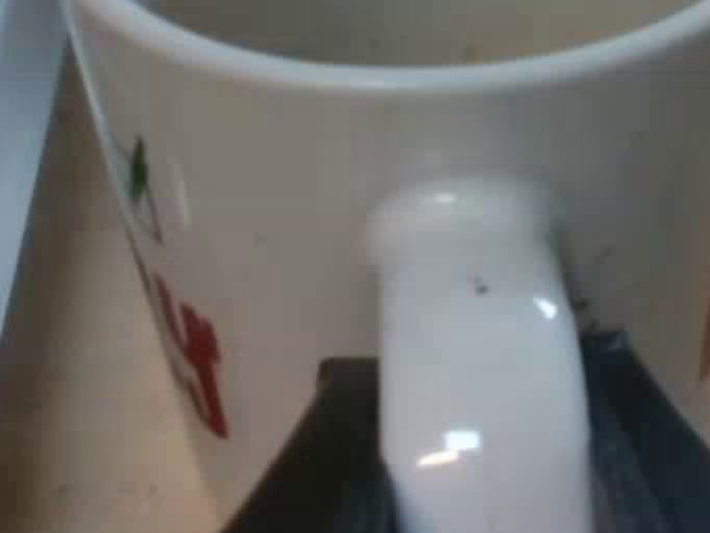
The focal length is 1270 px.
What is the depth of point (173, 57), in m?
0.114
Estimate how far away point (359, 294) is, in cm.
12.5
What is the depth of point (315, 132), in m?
0.113
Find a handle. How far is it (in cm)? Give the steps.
Pixel: (484, 411)
Edges: (382, 413), (585, 402)
Span in pixels = √((585 - 382)² + (413 - 402)²) = 203 px
Actual span ≈ 1.5 cm
Depth = focal length × actual span / span in pixels = 1270 × 1.5 / 203 = 9.4 cm
